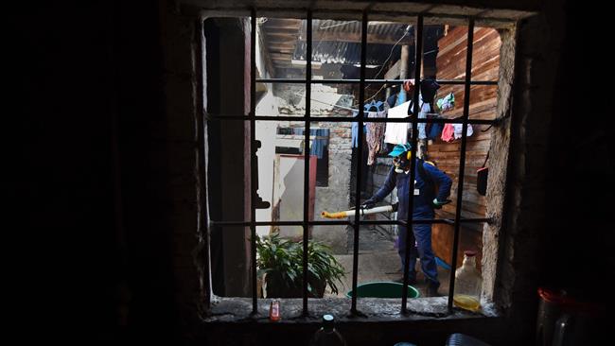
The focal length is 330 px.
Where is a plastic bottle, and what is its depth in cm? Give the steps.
Position in the image: (467, 284)
Edge pixels: (467, 309), (468, 250)
Apparent size = √((468 − 467)² + (309 − 250)²) = 59 px
Real size ≈ 29.0 cm
Depth = focal length × real size ÷ apparent size = 330 × 29.0 ÷ 59 = 162.2 cm
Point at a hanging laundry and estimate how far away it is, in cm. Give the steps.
Position in the image: (375, 135)
Edge pixels: (371, 164), (377, 112)
Apparent size = √((377 − 371)² + (164 − 112)²) = 52 px
Real size ≈ 72.7 cm
Depth = focal length × real size ÷ apparent size = 330 × 72.7 ÷ 52 = 461.4 cm
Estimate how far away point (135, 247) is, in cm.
114.6
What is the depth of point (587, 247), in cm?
119.8
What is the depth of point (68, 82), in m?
1.072
